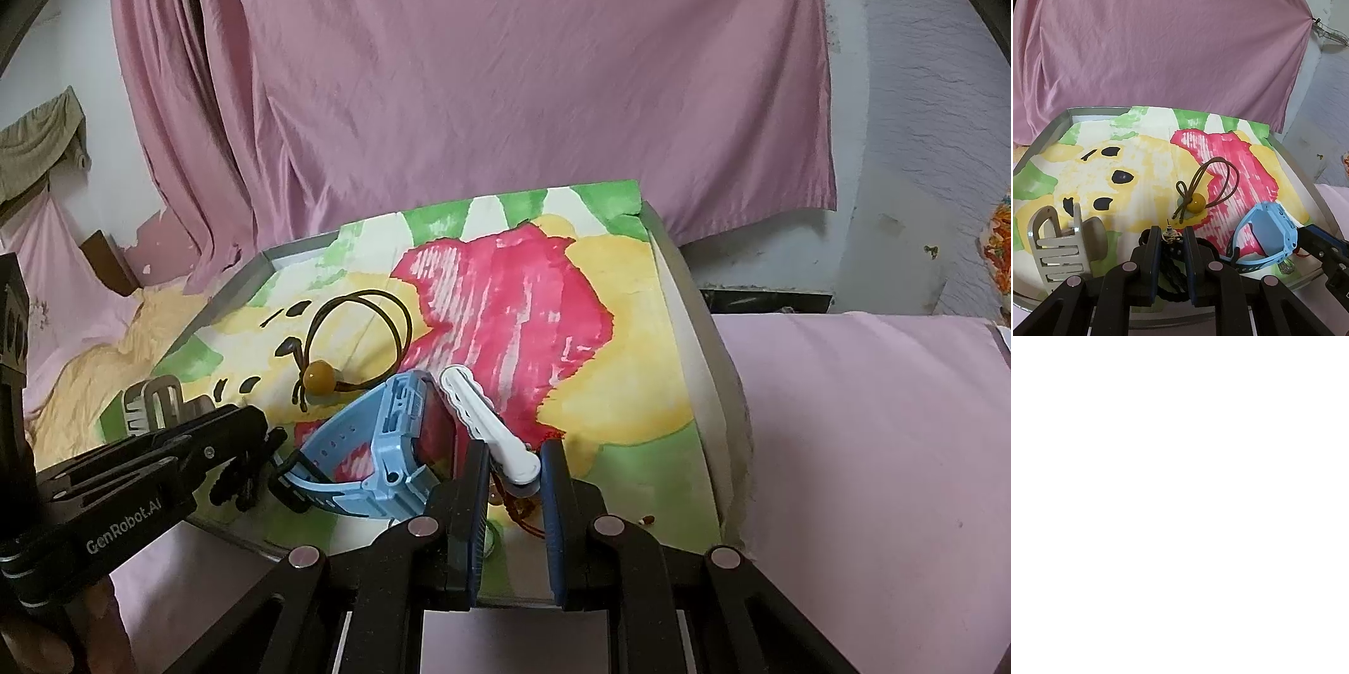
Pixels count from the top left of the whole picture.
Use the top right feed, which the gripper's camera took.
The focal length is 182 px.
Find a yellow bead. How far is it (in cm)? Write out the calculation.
Pixel: (1196, 205)
Opposite edges: (1192, 213), (1202, 195)
Size in pixels = sqrt((1202 - 1192)**2 + (213 - 195)**2) = 21 px
Physical size ~ 1.7 cm
Depth = focal length * physical size / size in pixels = 182 * 1.7 / 21 = 14.7 cm
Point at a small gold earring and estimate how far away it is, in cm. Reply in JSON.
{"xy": [1170, 236], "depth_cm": 12.7}
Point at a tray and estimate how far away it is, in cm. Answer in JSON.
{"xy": [1057, 122], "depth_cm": 19.8}
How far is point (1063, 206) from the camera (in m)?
0.15
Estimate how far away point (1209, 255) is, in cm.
9.0
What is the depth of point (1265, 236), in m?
0.14
